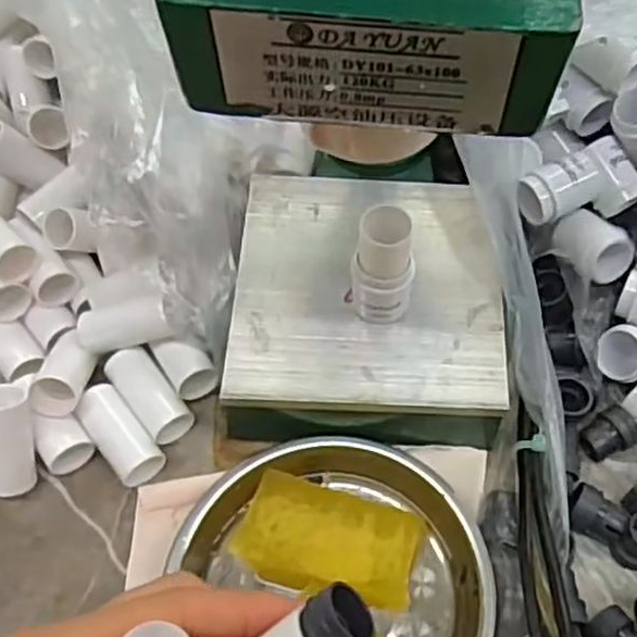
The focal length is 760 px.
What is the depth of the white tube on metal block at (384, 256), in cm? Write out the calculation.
Edges: (390, 205), (377, 323)
Physical size ~ 5.0 cm
Size in pixels = sqrt((390 - 377)**2 + (323 - 205)**2) = 119 px
Distance from the camera = focal length * physical size / size in pixels = 760 * 5.0 / 119 = 31.9 cm
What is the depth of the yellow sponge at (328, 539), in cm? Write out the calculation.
Edges: (239, 519), (412, 572)
Physical size ~ 7.8 cm
Size in pixels = sqrt((412 - 239)**2 + (572 - 519)**2) = 181 px
Distance from the camera = focal length * physical size / size in pixels = 760 * 7.8 / 181 = 32.8 cm
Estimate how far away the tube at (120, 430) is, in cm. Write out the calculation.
Edges: (84, 392), (151, 480)
Physical size ~ 5.0 cm
Size in pixels = sqrt((151 - 84)**2 + (480 - 392)**2) = 111 px
Distance from the camera = focal length * physical size / size in pixels = 760 * 5.0 / 111 = 34.2 cm
